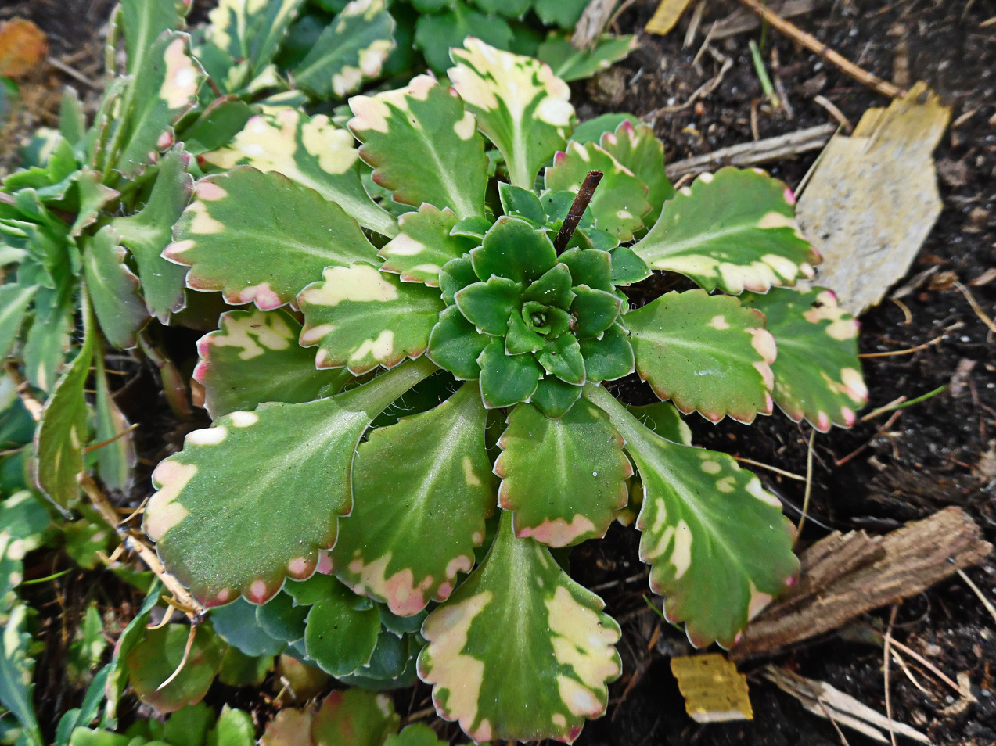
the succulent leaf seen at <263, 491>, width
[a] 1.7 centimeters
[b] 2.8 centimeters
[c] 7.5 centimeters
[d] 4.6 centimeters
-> b
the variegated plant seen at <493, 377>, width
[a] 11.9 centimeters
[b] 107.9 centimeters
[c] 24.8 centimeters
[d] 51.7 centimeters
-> a
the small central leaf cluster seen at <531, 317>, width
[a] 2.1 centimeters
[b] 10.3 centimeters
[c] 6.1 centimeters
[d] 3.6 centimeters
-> d
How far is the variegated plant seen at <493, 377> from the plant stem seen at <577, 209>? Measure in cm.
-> 3.2 centimeters
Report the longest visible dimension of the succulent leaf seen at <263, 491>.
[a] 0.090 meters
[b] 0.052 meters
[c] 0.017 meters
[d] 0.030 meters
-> b
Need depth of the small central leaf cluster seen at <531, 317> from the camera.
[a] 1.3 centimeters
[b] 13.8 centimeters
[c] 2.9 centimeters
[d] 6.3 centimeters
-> b
